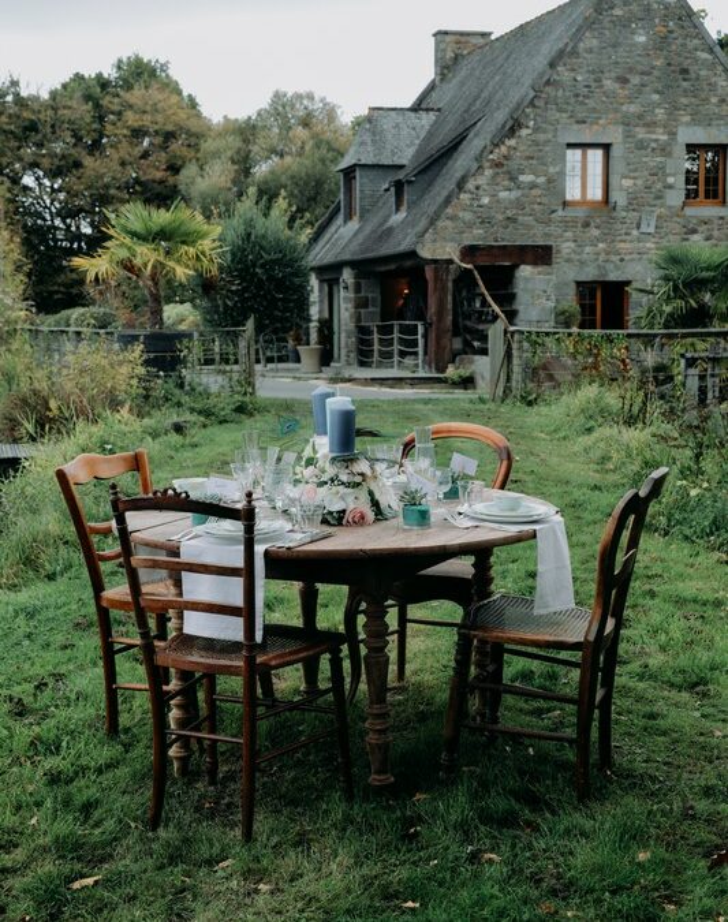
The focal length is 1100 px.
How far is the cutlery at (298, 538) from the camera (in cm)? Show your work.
Endpoints: (272, 546), (327, 529)
Physical span ≈ 21.2 cm
Apparent span = √((327 - 272)² + (546 - 529)²) = 58 px
Distance from the camera = focal length · physical span / apparent span = 1100 · 21.2 / 58 = 402.1 cm
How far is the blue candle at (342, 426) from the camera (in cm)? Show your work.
Endpoints: (340, 396), (342, 456)
Physical span ≈ 23.7 cm
Apparent span = √((342 - 340)² + (456 - 396)²) = 60 px
Distance from the camera = focal length · physical span / apparent span = 1100 · 23.7 / 60 = 434.5 cm
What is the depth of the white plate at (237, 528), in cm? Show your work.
Endpoints: (194, 528), (289, 528)
Physical span ≈ 35.6 cm
Apparent span = 289 - 194 = 95 px
Distance from the camera = focal length · physical span / apparent span = 1100 · 35.6 / 95 = 412.2 cm
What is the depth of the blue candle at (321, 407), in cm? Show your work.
Endpoints: (326, 385), (315, 434)
Physical span ≈ 22.2 cm
Apparent span = √((326 - 315)² + (434 - 385)²) = 50 px
Distance from the camera = focal length · physical span / apparent span = 1100 · 22.2 / 50 = 488.4 cm
